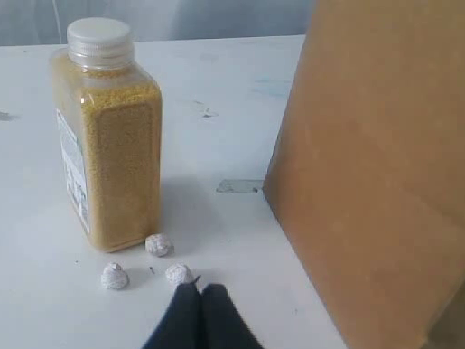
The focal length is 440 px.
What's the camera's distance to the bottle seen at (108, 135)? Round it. Approximately 27 cm.
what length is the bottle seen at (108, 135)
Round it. I'd put the bottle seen at (108, 135) at 16 cm.
